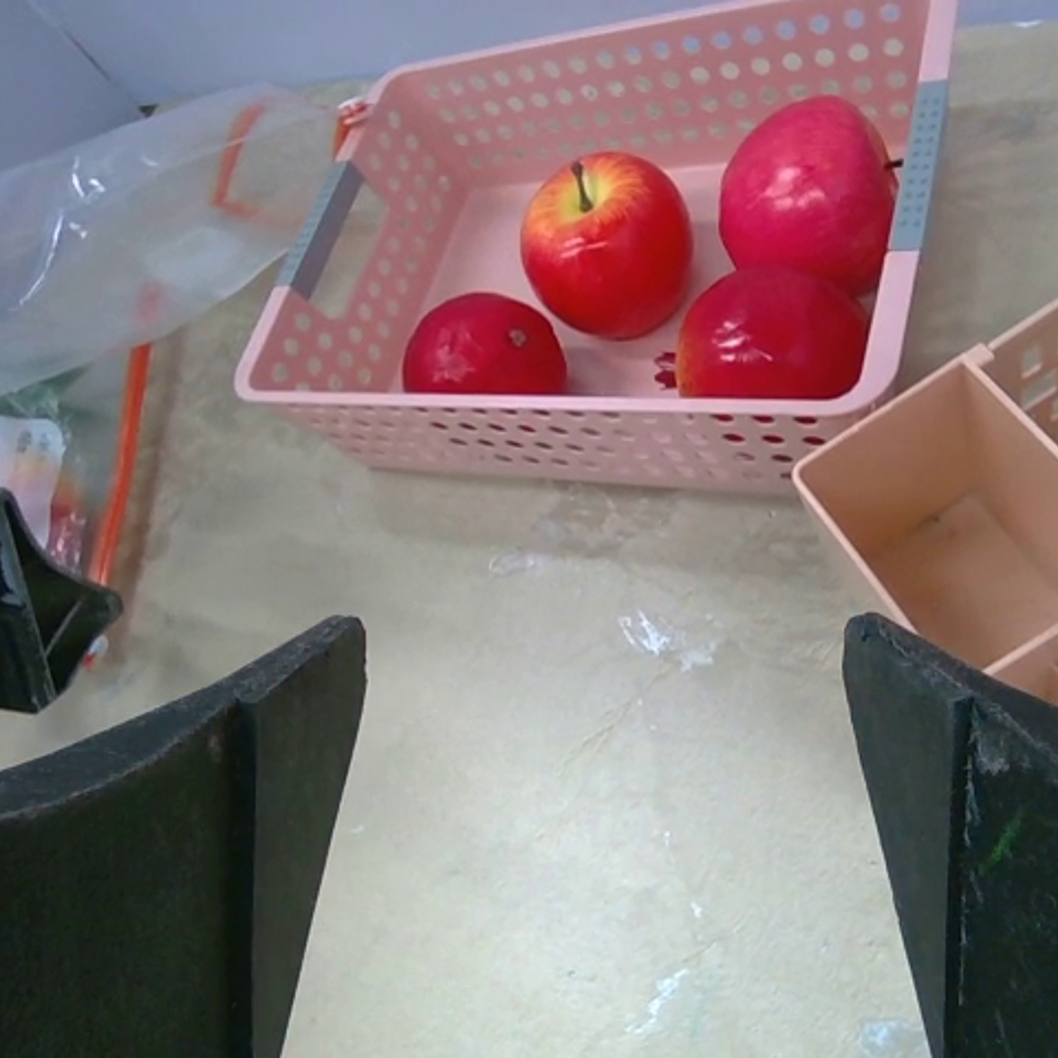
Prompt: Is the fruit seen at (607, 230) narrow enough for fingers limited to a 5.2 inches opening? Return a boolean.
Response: True

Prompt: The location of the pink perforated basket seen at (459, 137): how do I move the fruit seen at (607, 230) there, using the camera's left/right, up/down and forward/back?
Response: 3.3 inches to the left, 3.8 inches up, 4.6 inches forward

